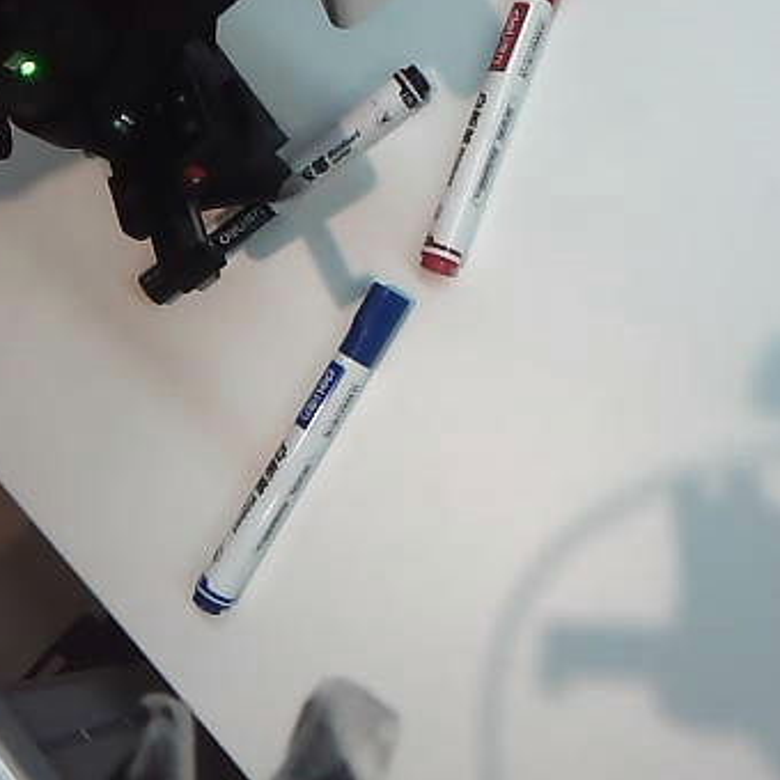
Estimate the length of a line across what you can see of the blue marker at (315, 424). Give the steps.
Physical size ≈ 14.4 cm
Edges: (207, 611), (394, 290)
Size in the image = √((394 − 207)² + (611 − 290)²) = 371 px
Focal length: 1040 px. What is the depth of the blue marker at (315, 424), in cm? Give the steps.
Depth = focal length × physical size / size in the image = 1040 × 14.4 / 371 = 40.4 cm
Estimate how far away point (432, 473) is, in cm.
40.0
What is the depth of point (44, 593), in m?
1.305
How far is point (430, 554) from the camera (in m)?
0.396
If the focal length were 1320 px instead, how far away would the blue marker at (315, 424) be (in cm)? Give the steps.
Depth = focal length × physical size / size in the image = 1320 × 14.4 / 371 = 51.2 cm
